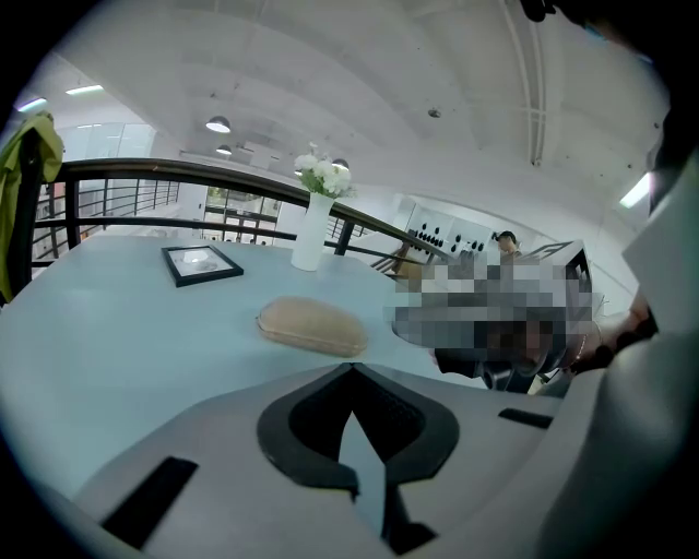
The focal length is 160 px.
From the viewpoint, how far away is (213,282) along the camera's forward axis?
0.935ft

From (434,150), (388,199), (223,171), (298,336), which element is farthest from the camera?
(388,199)

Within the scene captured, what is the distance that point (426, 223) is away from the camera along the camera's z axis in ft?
16.15

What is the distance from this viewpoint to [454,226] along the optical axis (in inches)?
167.06

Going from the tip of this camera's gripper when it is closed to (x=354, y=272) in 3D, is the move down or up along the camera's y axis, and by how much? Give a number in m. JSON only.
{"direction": "up", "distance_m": 0.085}

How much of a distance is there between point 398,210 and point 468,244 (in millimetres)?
2296

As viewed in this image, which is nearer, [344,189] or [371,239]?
[344,189]

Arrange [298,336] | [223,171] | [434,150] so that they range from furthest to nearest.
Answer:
[434,150]
[223,171]
[298,336]

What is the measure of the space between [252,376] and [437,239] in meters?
5.58

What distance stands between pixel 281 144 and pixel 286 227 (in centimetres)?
261.7

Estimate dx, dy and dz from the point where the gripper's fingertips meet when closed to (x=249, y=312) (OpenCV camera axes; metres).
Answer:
(-0.180, 0.003, 0.147)

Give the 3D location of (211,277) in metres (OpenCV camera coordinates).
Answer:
(-0.287, -0.004, 0.284)

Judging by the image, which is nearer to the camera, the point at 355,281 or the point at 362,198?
the point at 355,281

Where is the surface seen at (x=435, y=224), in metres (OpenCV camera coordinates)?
(2.706, -1.762, 4.714)

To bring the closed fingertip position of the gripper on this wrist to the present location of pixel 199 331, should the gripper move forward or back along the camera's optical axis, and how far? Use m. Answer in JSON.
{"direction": "forward", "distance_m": 0.067}

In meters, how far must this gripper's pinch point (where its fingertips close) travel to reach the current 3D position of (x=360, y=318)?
0.27

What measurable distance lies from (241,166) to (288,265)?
5.65 m

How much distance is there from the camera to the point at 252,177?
0.55 meters

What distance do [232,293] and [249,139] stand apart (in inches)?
209.61

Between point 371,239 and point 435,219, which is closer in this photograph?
point 371,239

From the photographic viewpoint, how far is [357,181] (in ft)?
15.34

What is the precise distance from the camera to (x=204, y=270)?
0.950ft

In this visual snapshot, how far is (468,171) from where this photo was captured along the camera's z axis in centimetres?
262.3

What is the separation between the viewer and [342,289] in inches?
18.94

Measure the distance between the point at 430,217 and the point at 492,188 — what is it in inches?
95.28

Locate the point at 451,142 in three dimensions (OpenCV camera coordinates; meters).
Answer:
(2.267, -3.062, 2.668)

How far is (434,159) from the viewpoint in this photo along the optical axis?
3.06 metres
